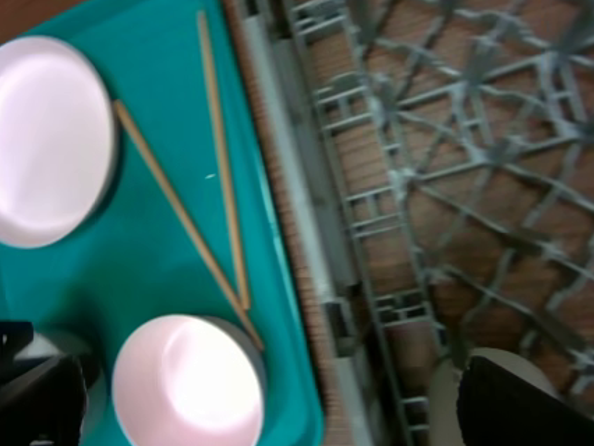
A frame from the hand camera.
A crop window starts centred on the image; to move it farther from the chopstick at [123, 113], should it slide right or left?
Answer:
Right.
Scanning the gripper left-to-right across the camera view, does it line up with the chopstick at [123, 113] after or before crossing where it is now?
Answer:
Before.
